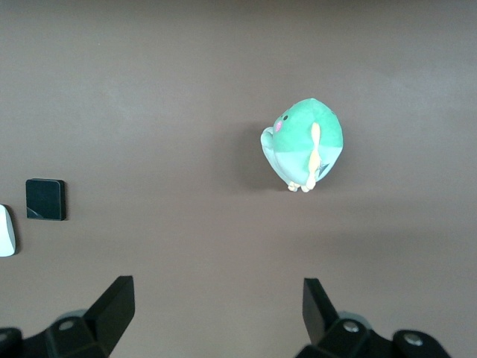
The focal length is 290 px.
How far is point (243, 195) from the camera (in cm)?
59.5
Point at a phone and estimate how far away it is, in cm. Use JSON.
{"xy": [45, 198], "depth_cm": 59.1}
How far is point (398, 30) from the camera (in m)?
0.55
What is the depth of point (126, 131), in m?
0.58
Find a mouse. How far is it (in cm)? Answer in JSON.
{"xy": [4, 230], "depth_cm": 59.5}
